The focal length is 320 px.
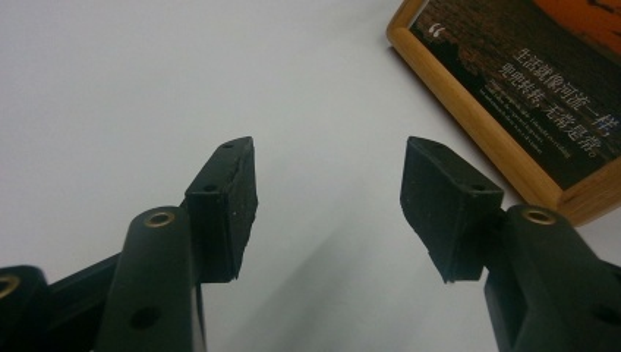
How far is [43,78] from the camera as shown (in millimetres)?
195

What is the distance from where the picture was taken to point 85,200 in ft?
0.47

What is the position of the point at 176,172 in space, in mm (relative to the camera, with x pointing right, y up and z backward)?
(-66, 2, -157)

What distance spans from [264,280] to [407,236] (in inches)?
2.62

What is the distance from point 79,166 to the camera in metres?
0.15

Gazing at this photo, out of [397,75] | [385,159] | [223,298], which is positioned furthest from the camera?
[397,75]

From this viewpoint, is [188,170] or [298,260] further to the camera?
[188,170]

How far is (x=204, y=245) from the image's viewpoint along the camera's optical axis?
7.8 centimetres

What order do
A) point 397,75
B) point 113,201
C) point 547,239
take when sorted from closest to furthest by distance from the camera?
point 547,239, point 113,201, point 397,75

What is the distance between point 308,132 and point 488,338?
0.13 m

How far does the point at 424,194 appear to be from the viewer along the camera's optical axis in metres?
0.09

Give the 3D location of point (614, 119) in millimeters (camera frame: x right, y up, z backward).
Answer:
(144, 26, -149)

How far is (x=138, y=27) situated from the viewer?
0.24 meters

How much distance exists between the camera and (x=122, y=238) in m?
0.13

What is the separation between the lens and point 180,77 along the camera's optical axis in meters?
0.20

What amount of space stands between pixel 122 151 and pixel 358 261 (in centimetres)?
13.0

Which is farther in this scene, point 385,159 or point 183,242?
point 385,159

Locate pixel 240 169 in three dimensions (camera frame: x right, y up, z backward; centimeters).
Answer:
(-1.9, 0.2, -8.9)

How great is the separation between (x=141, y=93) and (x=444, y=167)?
0.596ft

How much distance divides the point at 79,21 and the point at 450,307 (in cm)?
30.8

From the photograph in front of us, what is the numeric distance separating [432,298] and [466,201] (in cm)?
7.1

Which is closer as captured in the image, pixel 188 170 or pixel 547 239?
pixel 547 239

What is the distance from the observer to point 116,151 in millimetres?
162
